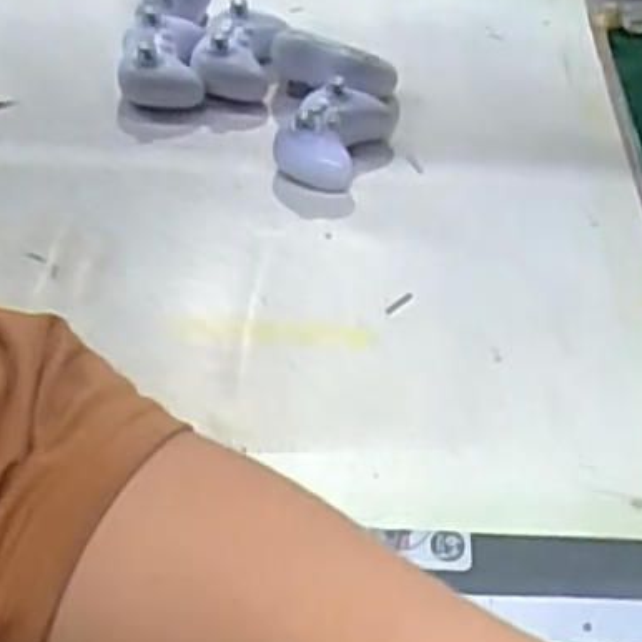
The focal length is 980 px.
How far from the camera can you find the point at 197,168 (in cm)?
84.8

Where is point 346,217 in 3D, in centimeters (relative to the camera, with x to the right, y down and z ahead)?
(2.1, -8.3, 80.7)

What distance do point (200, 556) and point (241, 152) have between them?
0.663 meters

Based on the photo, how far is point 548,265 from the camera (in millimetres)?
735

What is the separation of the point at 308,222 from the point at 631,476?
32.4 cm

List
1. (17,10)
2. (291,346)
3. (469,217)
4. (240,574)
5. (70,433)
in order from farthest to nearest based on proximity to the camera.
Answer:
(17,10) > (469,217) > (291,346) > (70,433) > (240,574)

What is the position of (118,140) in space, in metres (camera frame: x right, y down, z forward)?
(-0.174, -0.154, 0.874)

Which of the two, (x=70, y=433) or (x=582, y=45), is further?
(x=582, y=45)

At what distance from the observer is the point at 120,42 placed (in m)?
0.931

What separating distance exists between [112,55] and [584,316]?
0.504 metres

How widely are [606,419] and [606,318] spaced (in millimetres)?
94

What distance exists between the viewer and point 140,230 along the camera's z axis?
77.8cm

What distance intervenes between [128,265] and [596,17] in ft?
1.929

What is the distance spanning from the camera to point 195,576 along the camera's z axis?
22.9 centimetres

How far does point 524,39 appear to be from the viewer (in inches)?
39.37

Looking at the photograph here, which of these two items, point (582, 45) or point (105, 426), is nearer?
point (105, 426)

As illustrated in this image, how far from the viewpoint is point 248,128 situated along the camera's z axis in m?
0.892

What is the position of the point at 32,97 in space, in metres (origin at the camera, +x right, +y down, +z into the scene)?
(-0.258, -0.199, 0.913)

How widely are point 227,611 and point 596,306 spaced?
52.5cm

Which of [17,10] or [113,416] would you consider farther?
[17,10]

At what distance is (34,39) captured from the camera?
0.979 meters

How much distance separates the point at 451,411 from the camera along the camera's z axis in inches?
25.66

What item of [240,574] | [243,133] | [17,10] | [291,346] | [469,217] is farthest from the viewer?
[17,10]
